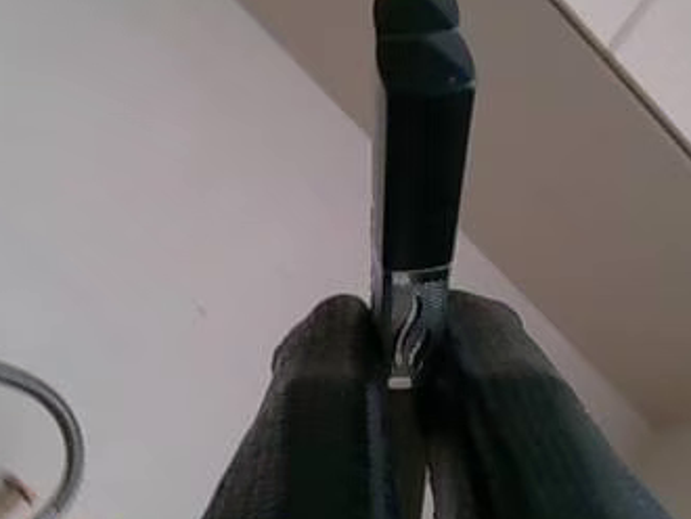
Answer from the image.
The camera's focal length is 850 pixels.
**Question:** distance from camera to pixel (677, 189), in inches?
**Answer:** 30.7 in

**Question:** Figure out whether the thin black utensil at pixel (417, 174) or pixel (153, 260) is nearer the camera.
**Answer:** the thin black utensil at pixel (417, 174)

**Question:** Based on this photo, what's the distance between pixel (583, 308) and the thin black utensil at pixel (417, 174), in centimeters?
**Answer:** 93.3 cm

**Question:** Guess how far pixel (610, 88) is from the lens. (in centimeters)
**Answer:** 74.5 cm

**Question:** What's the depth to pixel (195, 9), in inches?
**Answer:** 37.0 in

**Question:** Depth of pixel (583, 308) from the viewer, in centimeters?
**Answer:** 97.1 cm

